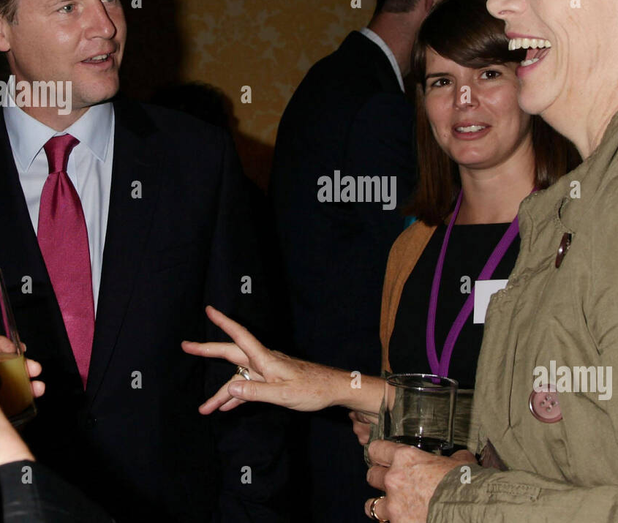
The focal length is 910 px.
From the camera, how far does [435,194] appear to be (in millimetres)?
2499

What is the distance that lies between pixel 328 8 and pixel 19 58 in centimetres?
273

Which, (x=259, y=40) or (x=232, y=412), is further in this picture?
(x=259, y=40)

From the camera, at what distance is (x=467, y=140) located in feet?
7.58

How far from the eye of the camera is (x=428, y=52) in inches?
96.6

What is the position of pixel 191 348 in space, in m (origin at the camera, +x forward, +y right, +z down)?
(1.82, -0.23, 0.17)

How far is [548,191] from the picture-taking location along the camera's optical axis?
1420 millimetres

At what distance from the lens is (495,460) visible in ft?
4.30

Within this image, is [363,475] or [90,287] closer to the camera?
[90,287]

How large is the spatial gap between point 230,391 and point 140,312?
0.38 meters

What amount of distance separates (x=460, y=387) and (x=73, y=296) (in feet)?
2.88

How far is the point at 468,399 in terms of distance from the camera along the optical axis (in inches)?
62.3

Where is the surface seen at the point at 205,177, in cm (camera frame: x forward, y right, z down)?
(213, -24, -20)

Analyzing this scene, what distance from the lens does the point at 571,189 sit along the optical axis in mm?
1288

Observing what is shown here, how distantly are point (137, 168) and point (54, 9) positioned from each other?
0.42m

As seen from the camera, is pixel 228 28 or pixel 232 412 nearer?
pixel 232 412

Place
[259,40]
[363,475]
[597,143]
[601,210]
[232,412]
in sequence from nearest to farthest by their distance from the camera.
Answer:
[601,210], [597,143], [232,412], [363,475], [259,40]

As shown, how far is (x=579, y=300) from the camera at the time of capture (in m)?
1.10

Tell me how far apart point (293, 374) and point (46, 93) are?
901 millimetres

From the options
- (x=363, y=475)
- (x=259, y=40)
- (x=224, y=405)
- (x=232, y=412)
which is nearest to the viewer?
(x=224, y=405)

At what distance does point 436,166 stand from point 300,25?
2366 millimetres

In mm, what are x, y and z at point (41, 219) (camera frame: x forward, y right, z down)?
(2034, -588, -94)

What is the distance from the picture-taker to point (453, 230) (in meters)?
2.36
